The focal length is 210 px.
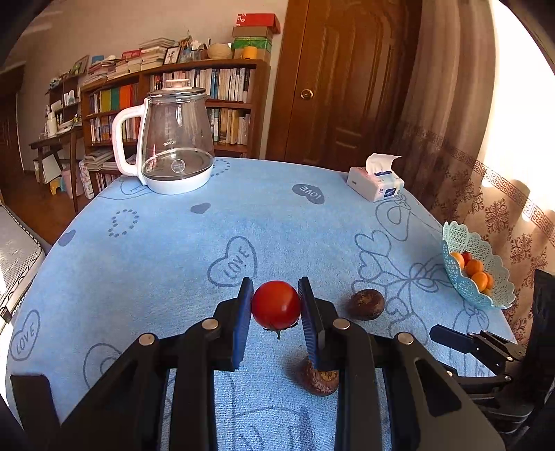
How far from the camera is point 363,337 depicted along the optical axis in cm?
6.6

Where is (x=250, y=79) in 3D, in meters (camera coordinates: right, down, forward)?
(-0.136, -0.827, 0.970)

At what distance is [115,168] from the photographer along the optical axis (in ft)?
4.327

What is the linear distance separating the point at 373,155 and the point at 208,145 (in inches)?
13.52

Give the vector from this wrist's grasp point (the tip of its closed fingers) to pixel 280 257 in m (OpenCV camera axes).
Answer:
(0.006, 0.002, 0.143)

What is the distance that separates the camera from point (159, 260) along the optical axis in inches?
9.13

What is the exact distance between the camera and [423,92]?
0.708 metres

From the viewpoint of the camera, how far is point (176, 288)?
209mm

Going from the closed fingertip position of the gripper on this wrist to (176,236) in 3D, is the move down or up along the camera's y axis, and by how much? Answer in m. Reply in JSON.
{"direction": "up", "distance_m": 0.024}

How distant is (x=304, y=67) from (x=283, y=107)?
0.303 metres

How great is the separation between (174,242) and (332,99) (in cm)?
128.2

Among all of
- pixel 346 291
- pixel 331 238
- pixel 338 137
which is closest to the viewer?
pixel 346 291

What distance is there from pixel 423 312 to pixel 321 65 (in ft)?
4.438

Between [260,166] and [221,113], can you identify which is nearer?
[260,166]

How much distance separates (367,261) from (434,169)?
0.886m

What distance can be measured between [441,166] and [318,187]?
0.823 metres

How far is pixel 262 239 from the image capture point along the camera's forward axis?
0.294m

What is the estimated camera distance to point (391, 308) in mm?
225

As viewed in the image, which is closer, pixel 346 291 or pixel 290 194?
pixel 346 291

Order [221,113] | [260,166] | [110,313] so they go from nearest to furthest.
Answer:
[110,313]
[260,166]
[221,113]

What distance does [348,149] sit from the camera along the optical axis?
1.277 meters

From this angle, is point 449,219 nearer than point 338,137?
Yes

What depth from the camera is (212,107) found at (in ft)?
3.564

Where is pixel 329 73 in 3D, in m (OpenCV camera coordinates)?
(0.326, -0.945, 1.021)

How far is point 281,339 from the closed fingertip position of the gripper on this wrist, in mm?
91

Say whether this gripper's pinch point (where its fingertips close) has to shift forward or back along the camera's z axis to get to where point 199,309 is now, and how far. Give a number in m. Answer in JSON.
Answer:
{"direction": "forward", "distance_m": 0.066}

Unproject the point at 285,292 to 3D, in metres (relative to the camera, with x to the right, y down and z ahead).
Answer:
(0.005, 0.032, 0.105)
